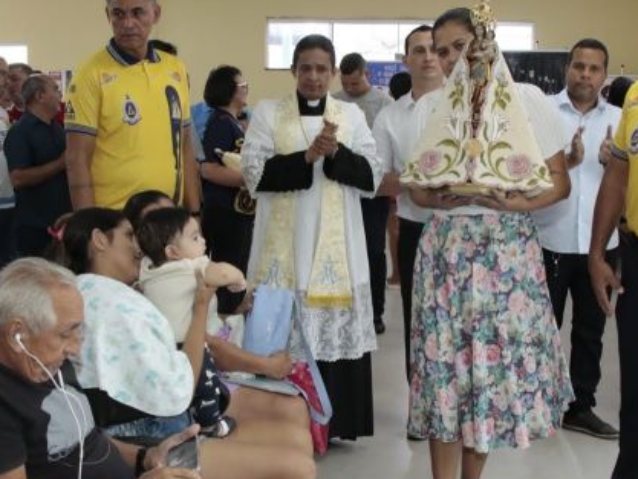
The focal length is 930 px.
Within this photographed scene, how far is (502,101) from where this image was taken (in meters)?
2.65

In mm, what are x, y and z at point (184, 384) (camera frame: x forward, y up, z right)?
(2093, -325, -299)

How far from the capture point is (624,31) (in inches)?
433

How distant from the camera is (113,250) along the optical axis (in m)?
2.30

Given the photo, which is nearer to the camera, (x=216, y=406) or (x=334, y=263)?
(x=216, y=406)

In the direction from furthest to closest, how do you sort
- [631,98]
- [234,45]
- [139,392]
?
1. [234,45]
2. [631,98]
3. [139,392]

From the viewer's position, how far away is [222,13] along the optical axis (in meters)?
11.4

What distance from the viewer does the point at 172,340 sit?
2132 millimetres

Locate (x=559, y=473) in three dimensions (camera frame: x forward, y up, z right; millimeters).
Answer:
(3394, -865, 887)

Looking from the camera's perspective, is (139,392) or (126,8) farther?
(126,8)

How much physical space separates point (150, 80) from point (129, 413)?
1.50m

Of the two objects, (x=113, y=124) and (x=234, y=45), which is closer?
(x=113, y=124)

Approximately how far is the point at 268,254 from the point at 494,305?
37.3 inches

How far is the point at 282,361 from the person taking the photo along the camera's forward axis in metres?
2.66

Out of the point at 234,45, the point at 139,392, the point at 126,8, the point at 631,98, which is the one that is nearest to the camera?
the point at 139,392

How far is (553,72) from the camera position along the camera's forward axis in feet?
30.4

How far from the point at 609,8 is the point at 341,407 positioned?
8817mm

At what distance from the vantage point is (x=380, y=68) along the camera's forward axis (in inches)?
397

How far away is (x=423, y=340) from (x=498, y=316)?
0.24 metres

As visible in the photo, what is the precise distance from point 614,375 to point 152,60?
2.88 m

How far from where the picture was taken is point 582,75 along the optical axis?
365cm

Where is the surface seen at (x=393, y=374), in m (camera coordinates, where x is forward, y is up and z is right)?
(4.72, -0.68, 0.38)

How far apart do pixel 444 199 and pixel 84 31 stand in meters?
9.91
